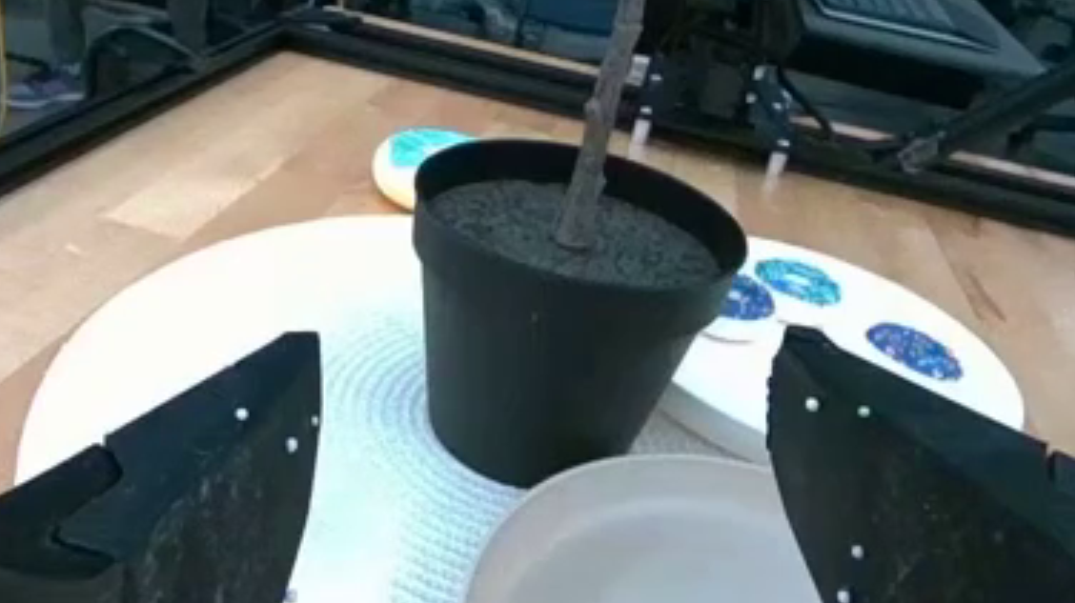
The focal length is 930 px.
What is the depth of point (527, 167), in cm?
38.4
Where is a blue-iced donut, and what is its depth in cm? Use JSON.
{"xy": [899, 338], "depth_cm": 45.4}
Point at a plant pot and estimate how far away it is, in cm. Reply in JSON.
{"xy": [556, 347], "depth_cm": 30.0}
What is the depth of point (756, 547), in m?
0.328
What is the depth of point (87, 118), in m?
0.563
